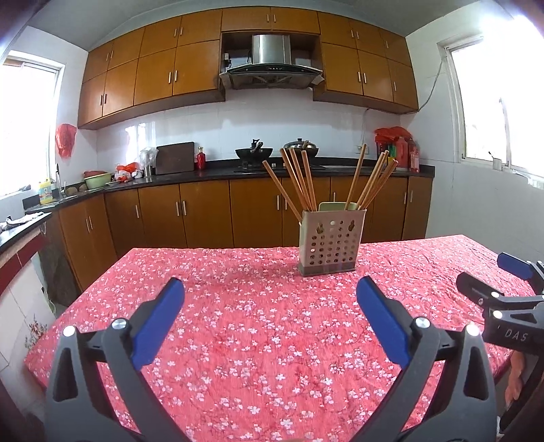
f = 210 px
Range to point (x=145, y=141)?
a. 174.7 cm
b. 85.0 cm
a. 174.7 cm
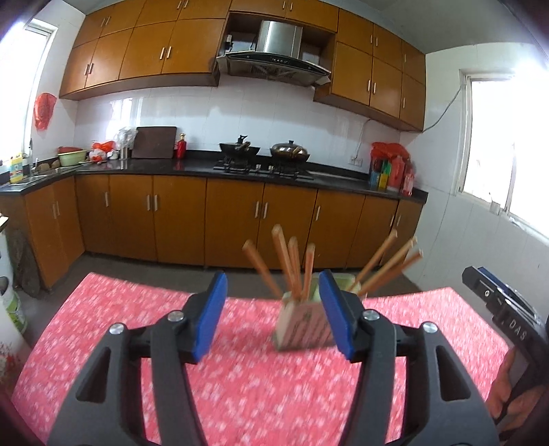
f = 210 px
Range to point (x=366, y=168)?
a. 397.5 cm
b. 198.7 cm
b. 198.7 cm
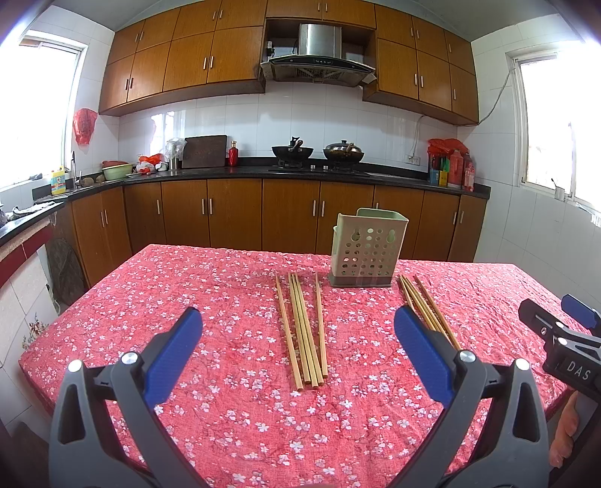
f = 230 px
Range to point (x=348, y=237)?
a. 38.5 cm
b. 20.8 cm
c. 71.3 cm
a. 38.5 cm
